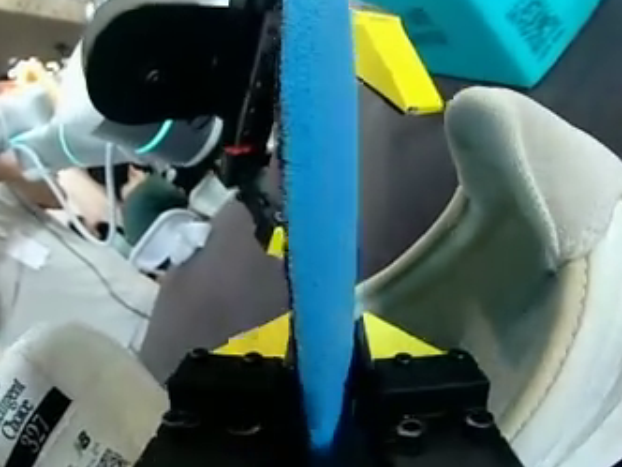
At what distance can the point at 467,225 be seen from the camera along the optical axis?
11.0cm

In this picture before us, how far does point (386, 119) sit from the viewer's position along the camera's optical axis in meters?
0.452

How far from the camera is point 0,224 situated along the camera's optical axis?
66.7 cm

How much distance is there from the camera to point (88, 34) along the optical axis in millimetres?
147

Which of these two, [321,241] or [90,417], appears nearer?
[321,241]

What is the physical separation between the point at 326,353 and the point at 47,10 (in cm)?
707.0

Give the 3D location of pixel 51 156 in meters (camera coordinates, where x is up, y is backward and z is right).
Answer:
(0.111, -0.555, -0.441)

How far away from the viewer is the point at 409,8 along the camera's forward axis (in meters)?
0.312

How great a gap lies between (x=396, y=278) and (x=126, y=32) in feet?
0.505

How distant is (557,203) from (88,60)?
18.7 cm

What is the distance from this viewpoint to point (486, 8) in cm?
22.3

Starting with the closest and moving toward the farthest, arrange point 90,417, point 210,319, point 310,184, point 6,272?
point 310,184 < point 90,417 < point 210,319 < point 6,272

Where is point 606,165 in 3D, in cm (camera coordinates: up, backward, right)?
(1.4, -7.6, 7.2)

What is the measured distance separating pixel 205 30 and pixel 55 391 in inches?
6.55

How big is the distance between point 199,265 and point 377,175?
433 mm

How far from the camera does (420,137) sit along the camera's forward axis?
35.8cm

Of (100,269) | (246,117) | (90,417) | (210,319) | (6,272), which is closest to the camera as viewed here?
(90,417)

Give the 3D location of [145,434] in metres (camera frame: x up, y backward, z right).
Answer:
(-0.073, -0.118, -0.058)

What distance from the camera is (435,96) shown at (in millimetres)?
122

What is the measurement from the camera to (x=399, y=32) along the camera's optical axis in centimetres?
12.3

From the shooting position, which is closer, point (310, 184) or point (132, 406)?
point (310, 184)

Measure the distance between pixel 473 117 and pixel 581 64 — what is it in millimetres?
231

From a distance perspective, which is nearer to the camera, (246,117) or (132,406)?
(132,406)
